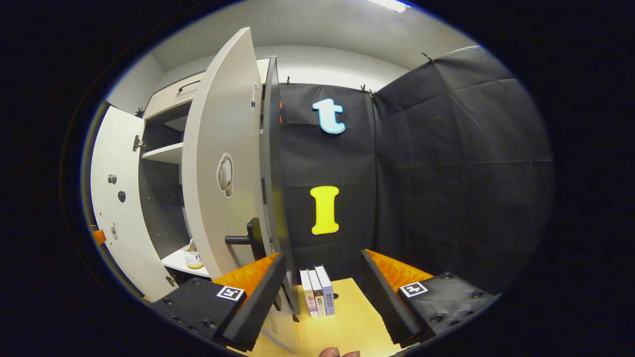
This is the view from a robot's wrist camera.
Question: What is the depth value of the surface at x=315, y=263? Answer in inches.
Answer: Its depth is about 36.8 in.

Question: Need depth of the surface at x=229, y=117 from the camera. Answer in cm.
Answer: Depth: 16.0 cm.

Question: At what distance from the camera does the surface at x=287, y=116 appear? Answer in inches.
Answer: Somewhere near 35.4 in.

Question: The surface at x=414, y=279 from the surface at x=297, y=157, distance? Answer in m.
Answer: It's about 0.890 m.

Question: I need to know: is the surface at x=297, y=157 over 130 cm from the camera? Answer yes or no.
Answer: No

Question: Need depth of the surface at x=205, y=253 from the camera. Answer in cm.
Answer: The depth is 9.4 cm.

